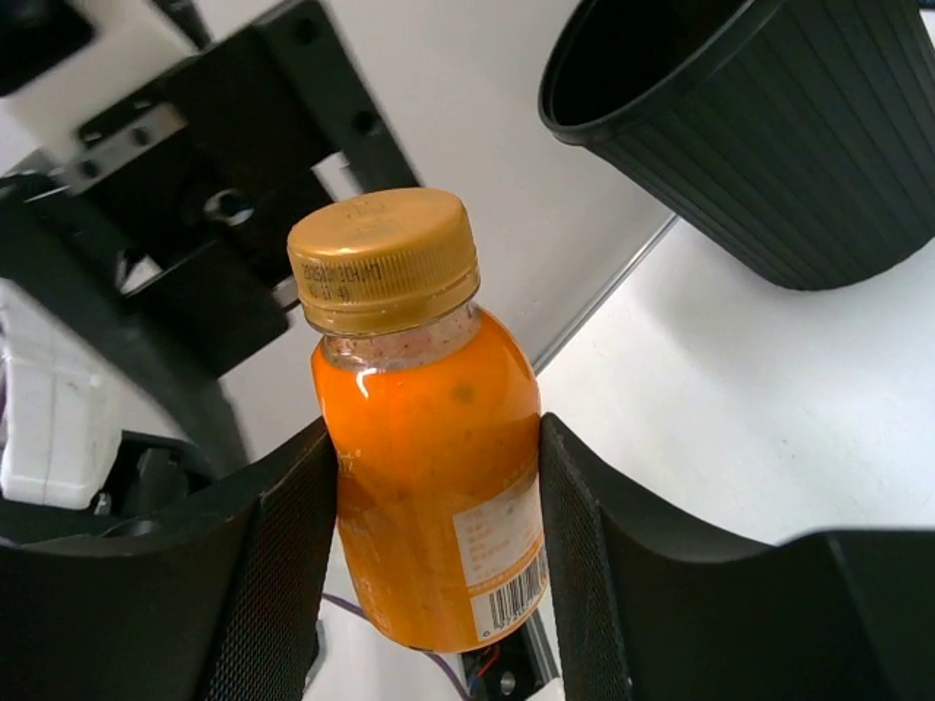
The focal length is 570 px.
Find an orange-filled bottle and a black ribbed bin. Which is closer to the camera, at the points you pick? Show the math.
Orange-filled bottle: pixel (427, 387), depth: about 11.8 cm
Black ribbed bin: pixel (775, 117), depth: about 34.5 cm
Compare the depths: 11.8 < 34.5
Answer: orange-filled bottle
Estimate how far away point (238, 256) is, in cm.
22.0
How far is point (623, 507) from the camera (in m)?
0.086
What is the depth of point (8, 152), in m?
0.549
